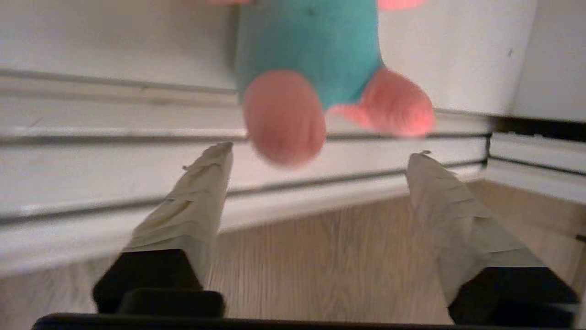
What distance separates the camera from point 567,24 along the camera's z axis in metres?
0.413

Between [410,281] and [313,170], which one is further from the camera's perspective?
[410,281]

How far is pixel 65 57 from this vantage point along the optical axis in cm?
17.3

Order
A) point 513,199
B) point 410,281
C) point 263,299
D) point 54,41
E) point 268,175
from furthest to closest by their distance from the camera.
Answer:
point 513,199 > point 410,281 > point 263,299 > point 268,175 > point 54,41

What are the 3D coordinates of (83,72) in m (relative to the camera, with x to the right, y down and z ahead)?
(-0.129, -0.058, 0.180)

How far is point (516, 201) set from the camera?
0.950m

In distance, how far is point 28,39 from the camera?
0.532 ft

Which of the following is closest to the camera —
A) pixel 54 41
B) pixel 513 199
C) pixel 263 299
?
pixel 54 41

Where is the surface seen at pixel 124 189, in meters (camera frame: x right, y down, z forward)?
(-0.120, 0.015, 0.210)

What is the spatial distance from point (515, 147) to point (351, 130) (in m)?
0.301

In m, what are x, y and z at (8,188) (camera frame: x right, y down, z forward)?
(-0.168, 0.012, 0.174)

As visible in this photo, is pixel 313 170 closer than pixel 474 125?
Yes

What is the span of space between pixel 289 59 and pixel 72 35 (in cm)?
12.7

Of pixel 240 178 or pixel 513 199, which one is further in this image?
pixel 513 199

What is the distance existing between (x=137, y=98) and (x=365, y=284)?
19.06 inches

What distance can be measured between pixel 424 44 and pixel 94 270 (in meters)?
0.422

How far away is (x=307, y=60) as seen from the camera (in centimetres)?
17.2

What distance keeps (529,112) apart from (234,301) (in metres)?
0.511

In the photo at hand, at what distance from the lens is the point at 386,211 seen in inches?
20.85

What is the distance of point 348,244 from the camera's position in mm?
485

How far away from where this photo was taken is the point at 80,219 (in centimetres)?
19.8

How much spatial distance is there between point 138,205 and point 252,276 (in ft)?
0.681

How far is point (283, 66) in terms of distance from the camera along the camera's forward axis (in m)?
0.170
